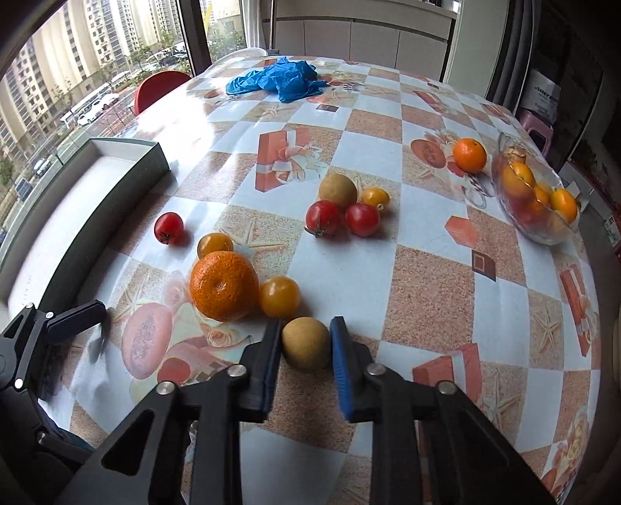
Compare the depth of point (x=442, y=387) and point (x=453, y=336); which is closer to the camera? -> point (x=442, y=387)
Depth estimate for point (x=461, y=146), please. (in cm) -> 18.1
Give the depth of point (x=436, y=130) relative to the camera. (in cm) -> 23.4
Tell me the distance from the viewpoint to point (x=498, y=261). (in cm) -> 14.5
Tell me if point (x=259, y=169) is farther away than point (x=340, y=334). Yes or no? -> Yes
